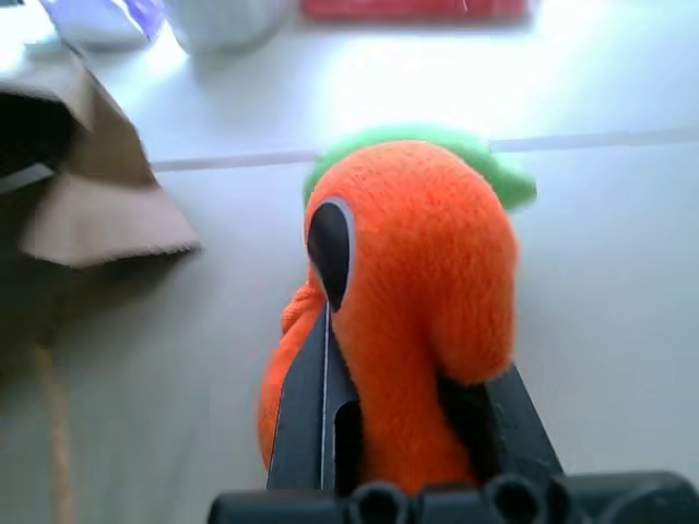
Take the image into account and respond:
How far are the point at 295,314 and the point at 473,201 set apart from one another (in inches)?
2.71

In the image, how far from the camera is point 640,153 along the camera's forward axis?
8.05 inches

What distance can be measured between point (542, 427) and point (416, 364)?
0.76 inches

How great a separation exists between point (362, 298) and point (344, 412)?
1.7cm

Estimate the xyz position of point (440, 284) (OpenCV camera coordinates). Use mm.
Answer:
(13, 3, 60)

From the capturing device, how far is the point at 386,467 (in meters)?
0.061

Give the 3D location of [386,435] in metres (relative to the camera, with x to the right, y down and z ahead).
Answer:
(0.006, 0.025, 0.061)

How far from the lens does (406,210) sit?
6.3 centimetres

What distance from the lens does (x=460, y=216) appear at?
0.202 feet

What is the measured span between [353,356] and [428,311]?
13mm

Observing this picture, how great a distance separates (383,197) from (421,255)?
12mm

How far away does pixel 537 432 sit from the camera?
0.059 metres

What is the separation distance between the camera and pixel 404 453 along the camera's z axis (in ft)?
0.199

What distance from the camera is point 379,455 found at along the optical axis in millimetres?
61

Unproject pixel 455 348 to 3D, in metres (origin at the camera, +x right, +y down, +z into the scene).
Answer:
(0.016, 0.012, 0.061)

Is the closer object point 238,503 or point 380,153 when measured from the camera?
point 238,503

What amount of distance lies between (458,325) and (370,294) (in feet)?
0.042

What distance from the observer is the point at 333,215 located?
7.1 cm

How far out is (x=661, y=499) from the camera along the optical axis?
4.8 centimetres
